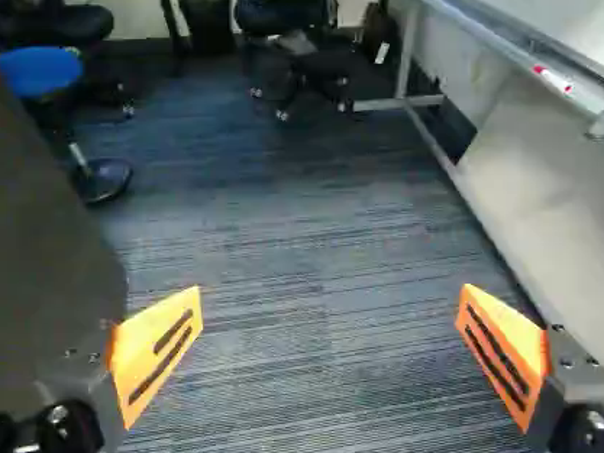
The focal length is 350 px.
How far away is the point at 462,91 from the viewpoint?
1773mm

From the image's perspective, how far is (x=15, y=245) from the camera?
2.293 feet

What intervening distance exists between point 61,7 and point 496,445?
2.738 metres

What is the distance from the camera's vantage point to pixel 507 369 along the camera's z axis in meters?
0.134

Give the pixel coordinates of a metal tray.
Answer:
[597,100]

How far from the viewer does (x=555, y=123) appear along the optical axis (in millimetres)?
1027

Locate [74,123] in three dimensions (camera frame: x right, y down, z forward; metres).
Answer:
(-1.331, -0.606, 2.085)

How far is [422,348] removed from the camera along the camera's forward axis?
1.035 m

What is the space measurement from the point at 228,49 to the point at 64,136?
1.807 meters

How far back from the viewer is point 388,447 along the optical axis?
86.6 cm

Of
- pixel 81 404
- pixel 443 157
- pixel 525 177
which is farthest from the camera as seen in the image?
pixel 443 157

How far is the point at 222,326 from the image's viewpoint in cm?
112.9

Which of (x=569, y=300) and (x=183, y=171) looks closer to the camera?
(x=569, y=300)

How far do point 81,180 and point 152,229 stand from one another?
0.417 metres

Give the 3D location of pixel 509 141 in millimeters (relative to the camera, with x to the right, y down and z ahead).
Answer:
(775, -321, 1246)

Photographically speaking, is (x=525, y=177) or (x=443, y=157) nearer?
(x=525, y=177)

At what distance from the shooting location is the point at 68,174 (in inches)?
64.22

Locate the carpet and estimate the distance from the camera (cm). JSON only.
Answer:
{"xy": [309, 217], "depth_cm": 145.3}

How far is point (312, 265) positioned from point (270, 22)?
127.7cm
